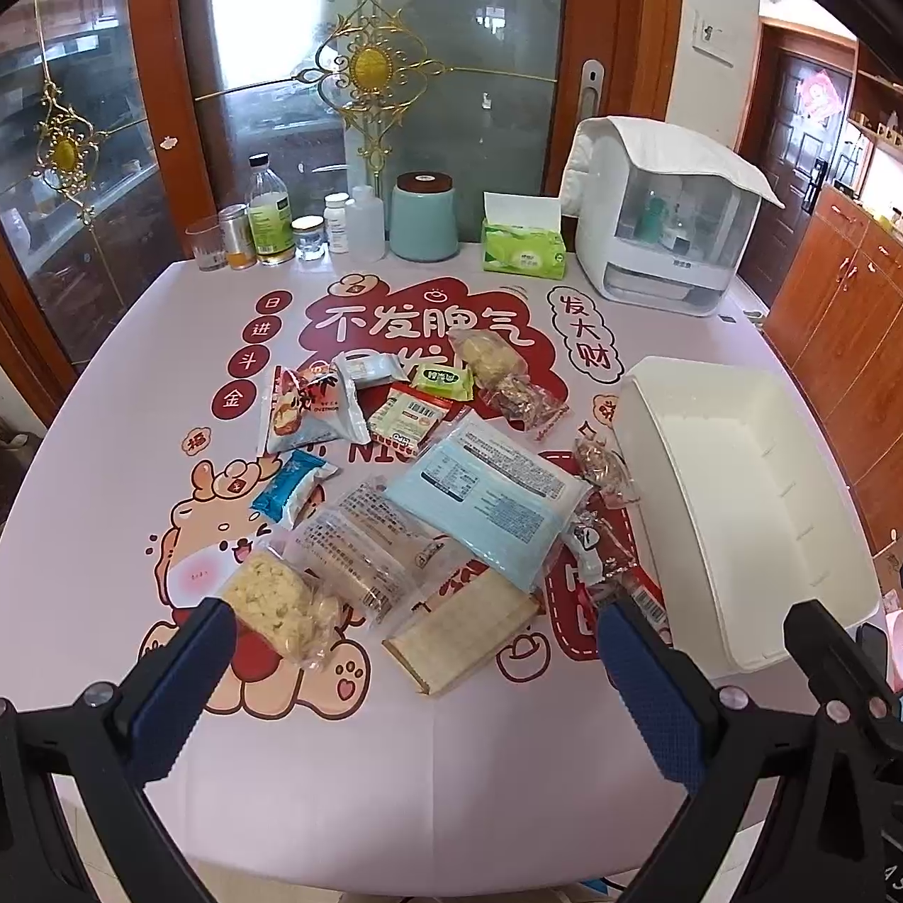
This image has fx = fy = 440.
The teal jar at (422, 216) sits 0.57 m from the camera.
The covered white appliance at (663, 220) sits 0.46 m from the camera.
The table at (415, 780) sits 0.26 m from the camera.
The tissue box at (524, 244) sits 0.58 m from the camera.
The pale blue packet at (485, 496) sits 0.37 m from the camera.
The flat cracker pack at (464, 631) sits 0.32 m from the camera.
